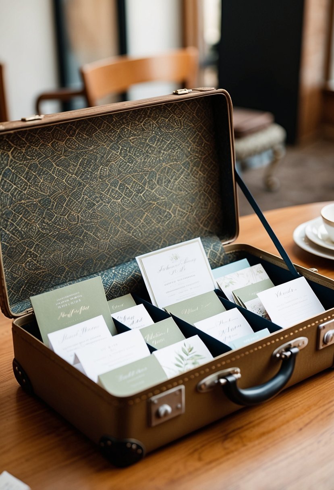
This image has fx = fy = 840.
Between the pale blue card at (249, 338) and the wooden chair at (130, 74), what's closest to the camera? The pale blue card.
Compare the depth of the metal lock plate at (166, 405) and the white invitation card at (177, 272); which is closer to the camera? The metal lock plate.
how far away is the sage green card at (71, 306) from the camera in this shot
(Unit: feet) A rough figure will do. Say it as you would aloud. Four feet.
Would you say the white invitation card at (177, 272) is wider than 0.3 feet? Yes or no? Yes.
